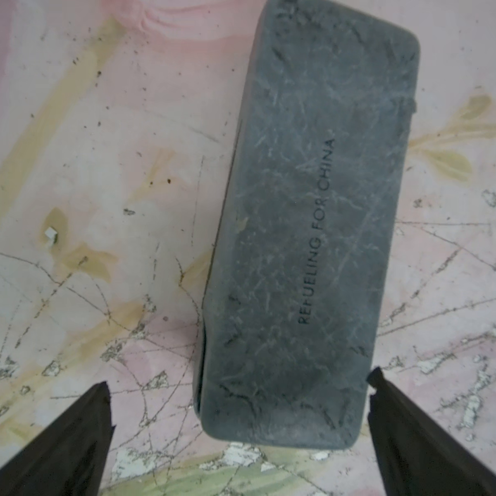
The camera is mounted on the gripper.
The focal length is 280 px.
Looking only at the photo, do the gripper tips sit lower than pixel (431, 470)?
No.
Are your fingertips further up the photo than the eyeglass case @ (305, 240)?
No.
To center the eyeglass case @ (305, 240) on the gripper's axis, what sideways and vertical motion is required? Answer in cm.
Right 2.4 cm, up 4.1 cm.
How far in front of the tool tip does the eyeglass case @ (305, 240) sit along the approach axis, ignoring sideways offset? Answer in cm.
Around 3.2 cm.
